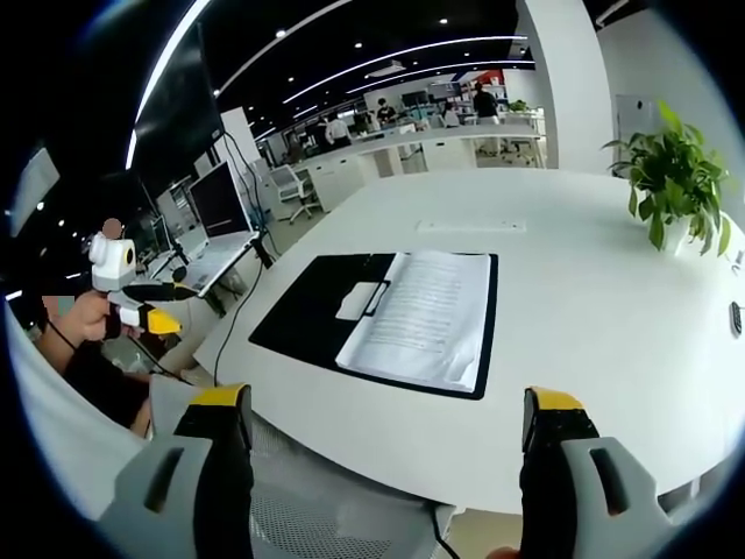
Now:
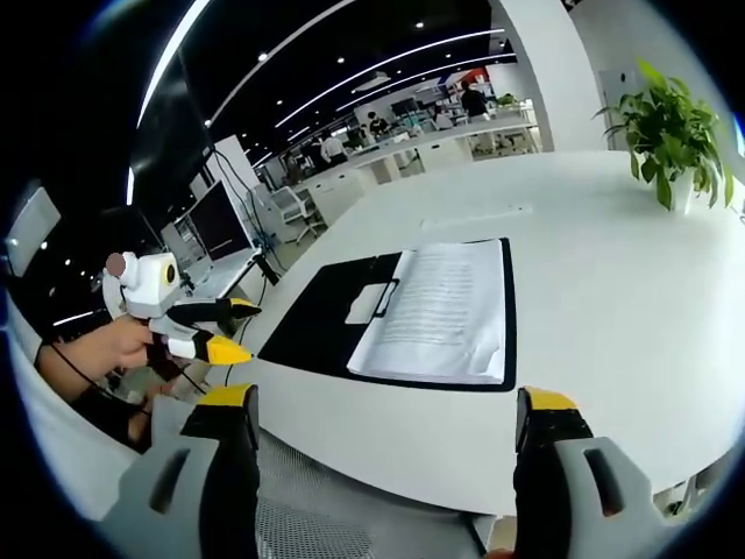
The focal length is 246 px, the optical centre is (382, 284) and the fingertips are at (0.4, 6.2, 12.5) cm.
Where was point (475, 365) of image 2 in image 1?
[451, 373]
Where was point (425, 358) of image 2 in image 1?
[407, 361]
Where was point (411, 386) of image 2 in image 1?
[393, 384]
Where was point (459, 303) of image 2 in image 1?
[443, 313]
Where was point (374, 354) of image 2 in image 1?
[361, 352]
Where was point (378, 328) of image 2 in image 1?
[367, 327]
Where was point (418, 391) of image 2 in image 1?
[399, 390]
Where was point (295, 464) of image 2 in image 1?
[278, 443]
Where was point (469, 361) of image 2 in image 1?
[446, 369]
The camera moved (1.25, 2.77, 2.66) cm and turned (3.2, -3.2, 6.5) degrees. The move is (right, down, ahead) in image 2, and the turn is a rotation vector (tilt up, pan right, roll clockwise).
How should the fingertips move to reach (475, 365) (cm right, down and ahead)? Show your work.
In image 1: (451, 373)
Lens distortion: small
Corrected for the turn = (451, 373) rotated by (-3.2, 3.2, -6.5) degrees = (479, 381)
Parallax in y = 381 − 365 = 16 px
Pixels from centre = 381 − 284 = 97 px
Depth = (focal length × move down − pixels from centre × move ahead) ÷ parallax = (246 × 2.77 − 97 × 2.66) ÷ 16 = (681.42 − 258.02) ÷ 16 = 423.4 ÷ 16 = 26.5 cm
Right of the camera ≈ 11.0 cm
Down from the camera ≈ 9.5 cm
From the fingertips = (right, down, depth) − fingertips = (11.0, 9.5, 26.5) − (0.4, 6.2, 12.5) = (10.6, 3.3, 14.0) cm
Between the fingers? no
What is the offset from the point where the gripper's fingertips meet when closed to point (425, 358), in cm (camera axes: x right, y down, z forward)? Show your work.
In image 1: (407, 361)
Lens distortion: small
Corrected for the turn = (407, 361) rotated by (-3.2, 3.2, -6.5) degrees = (431, 373)
Parallax in y = 373 − 358 = 15 px
Pixels from centre = 373 − 284 = 89 px
Depth = (focal length × move down − pixels from centre × move ahead) ÷ parallax = (246 × 2.77 − 89 × 2.66) ÷ 15 = (681.42 − 236.74) ÷ 15 = 444.68 ÷ 15 = 29.6 cm
Right of the camera ≈ 5.4 cm
Down from the camera ≈ 9.2 cm
From the fingertips = (right, down, depth) − fingertips = (5.4, 9.2, 29.6) − (0.4, 6.2, 12.5) = (5.0, 3.0, 17.1) cm
Between the fingers? no
